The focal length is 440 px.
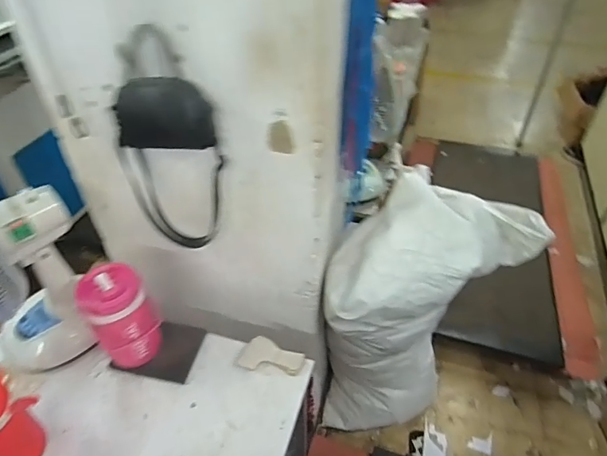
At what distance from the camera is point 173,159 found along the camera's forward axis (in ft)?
3.389

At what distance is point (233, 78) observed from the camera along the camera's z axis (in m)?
0.854

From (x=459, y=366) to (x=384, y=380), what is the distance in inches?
19.37

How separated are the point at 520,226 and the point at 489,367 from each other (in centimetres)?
93.5

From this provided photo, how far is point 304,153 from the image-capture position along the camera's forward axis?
0.904 m

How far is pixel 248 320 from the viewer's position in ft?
4.177

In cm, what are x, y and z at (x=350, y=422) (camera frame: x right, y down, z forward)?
(18.1, 74.4, 170.1)

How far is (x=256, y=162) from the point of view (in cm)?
96.4

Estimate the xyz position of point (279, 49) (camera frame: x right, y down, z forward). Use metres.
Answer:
(-0.043, -0.318, 0.793)

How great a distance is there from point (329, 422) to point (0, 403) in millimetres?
1196

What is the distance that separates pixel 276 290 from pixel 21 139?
1640 mm

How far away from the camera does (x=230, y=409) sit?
3.423ft

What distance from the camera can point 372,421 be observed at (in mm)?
1652

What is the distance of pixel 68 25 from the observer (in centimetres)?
90.7

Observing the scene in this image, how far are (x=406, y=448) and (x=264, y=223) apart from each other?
44.72 inches

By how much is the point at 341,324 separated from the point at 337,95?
575 millimetres

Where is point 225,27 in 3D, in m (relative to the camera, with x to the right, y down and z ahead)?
(-0.140, -0.358, 0.796)

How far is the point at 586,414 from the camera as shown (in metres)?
1.736

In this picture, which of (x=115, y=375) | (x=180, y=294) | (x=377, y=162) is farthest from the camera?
(x=377, y=162)

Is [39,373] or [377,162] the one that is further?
[377,162]

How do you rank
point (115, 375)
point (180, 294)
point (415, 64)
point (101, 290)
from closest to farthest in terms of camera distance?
point (101, 290) → point (115, 375) → point (180, 294) → point (415, 64)

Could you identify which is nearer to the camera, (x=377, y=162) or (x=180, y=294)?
(x=180, y=294)

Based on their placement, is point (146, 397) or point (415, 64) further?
point (415, 64)
